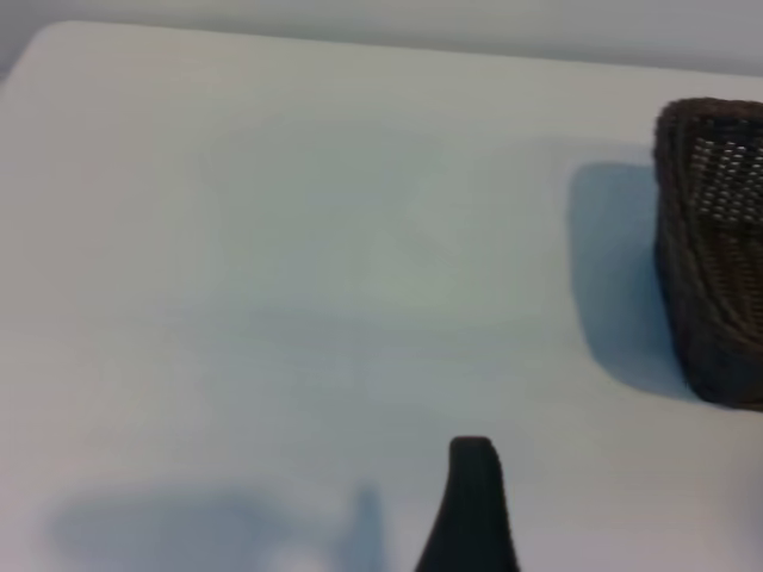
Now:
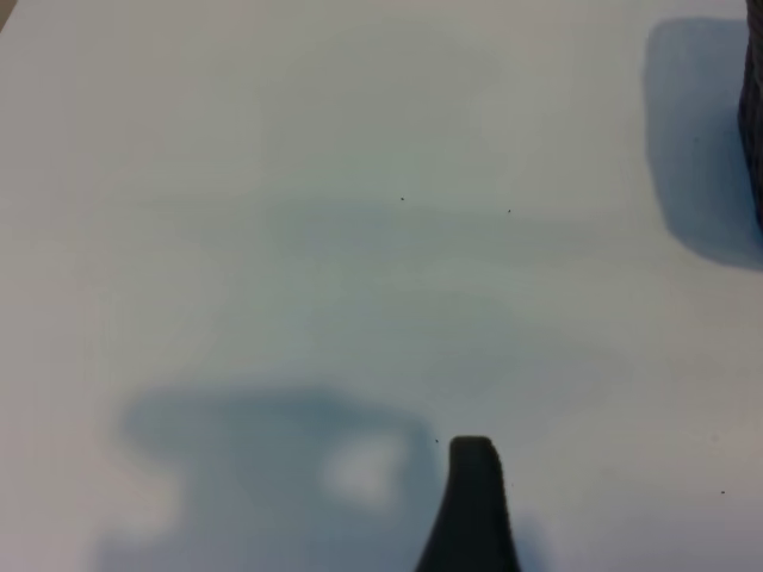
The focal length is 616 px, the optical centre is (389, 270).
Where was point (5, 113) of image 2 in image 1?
out of view
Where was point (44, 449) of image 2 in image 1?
out of view
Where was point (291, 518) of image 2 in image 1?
out of view
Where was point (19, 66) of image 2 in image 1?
out of view
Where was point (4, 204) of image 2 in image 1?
out of view
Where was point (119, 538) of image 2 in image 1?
out of view
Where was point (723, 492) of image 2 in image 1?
out of view
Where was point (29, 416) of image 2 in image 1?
out of view
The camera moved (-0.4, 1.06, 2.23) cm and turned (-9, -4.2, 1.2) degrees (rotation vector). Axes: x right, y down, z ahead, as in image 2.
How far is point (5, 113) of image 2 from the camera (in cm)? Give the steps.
Same point in image 1: out of view, so can't triangulate
Depth by eye ≈ 33.0 cm
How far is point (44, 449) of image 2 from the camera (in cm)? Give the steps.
Same point in image 1: out of view, so can't triangulate
Depth by eye ≈ 24.5 cm
